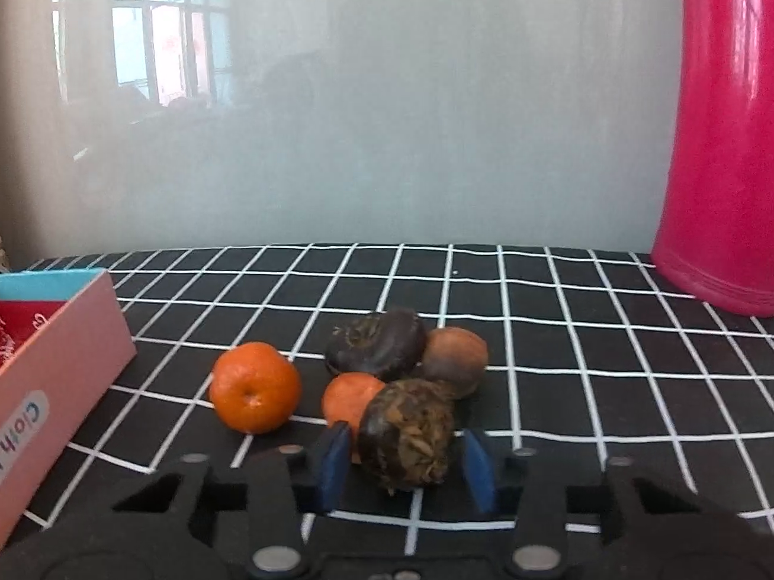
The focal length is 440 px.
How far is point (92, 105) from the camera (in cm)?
33.1
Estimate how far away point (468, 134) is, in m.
0.331
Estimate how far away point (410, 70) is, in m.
0.308
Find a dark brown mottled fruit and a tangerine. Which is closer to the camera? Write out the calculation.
Dark brown mottled fruit: at (404, 440), depth ≈ 12.3 cm
Tangerine: at (256, 386), depth ≈ 16.9 cm
Depths: 12.3 < 16.9
Closer to the camera: dark brown mottled fruit
